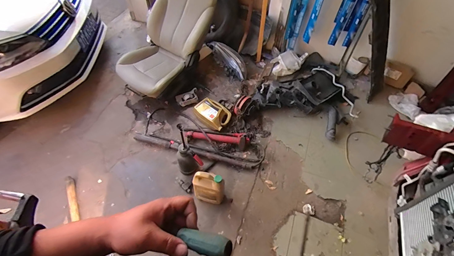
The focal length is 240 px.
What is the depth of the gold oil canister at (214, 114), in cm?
194.0
